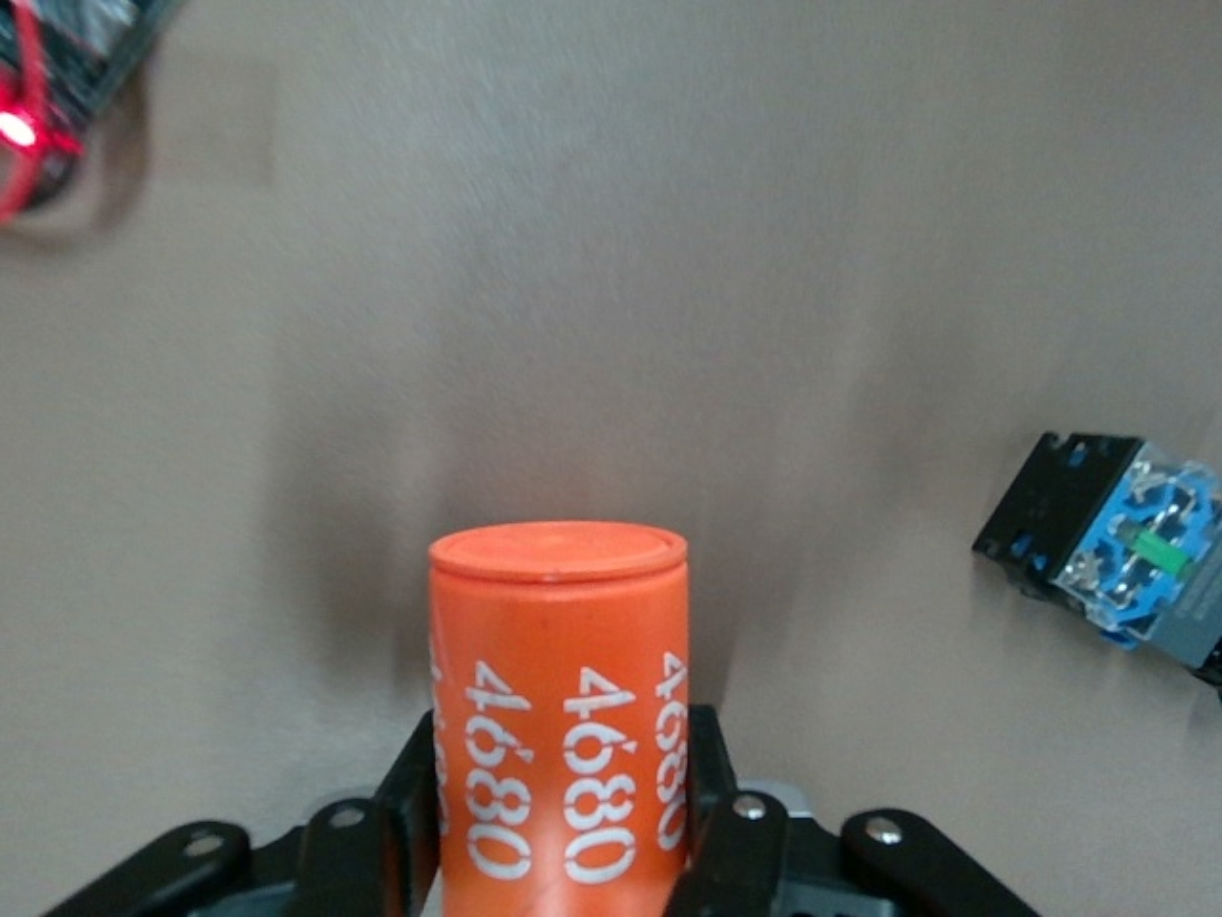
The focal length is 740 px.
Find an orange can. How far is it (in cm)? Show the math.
Location: (558, 619)
Opposite edges: (436, 719), (686, 719)
Size in pixels = 686 - 436 = 250 px
Actual size: about 4.3 cm
Depth = focal length * actual size / size in pixels = 740 * 4.3 / 250 = 12.7 cm
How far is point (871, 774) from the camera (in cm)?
17.2
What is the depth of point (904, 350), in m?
0.162
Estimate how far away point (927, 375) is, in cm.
16.3
